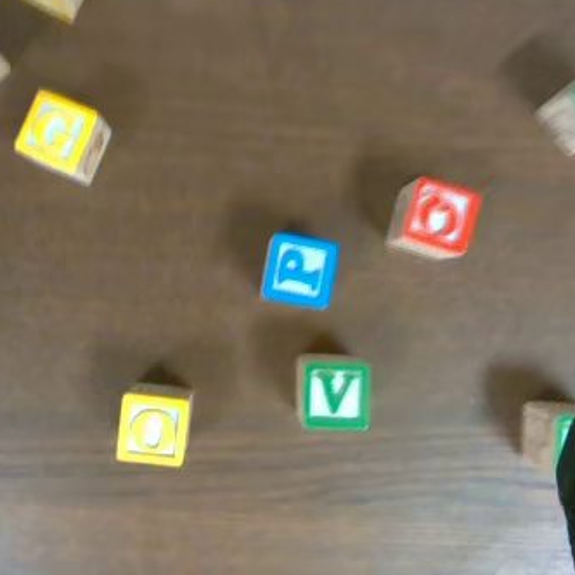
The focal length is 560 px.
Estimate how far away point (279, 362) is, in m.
0.29
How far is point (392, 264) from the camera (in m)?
0.29
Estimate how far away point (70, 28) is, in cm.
30.0
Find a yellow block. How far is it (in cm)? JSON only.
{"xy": [153, 426], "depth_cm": 25.7}
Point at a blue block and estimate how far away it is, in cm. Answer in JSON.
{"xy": [297, 271], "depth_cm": 26.0}
